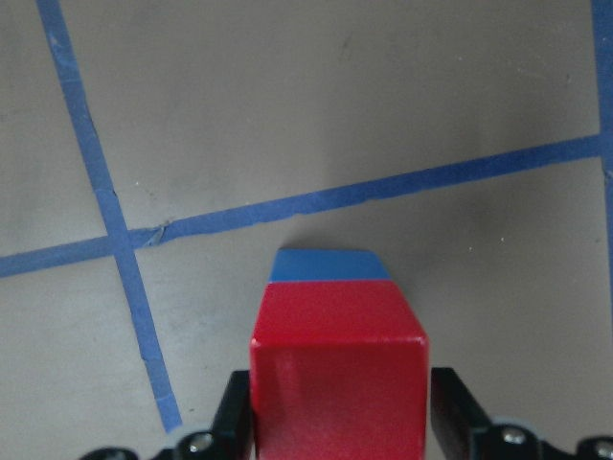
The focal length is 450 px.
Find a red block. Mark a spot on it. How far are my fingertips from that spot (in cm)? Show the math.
Where the fingertips would meet: at (341, 390), depth: about 16.0 cm
Red block: at (339, 347), depth: about 12.0 cm
Forward = object depth - fingertip depth = 12.0 - 16.0 = -4.0 cm
Right of the fingertips: about -0.3 cm
Down from the fingertips: about -2.6 cm
Distance = sqrt(forward^2 + right^2 + down^2) = sqrt((-4.0)^2 + (-0.3)^2 + (-2.6)^2) = 4.8 cm
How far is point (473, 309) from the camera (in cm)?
22.3
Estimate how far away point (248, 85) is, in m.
0.201
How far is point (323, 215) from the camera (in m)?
0.213
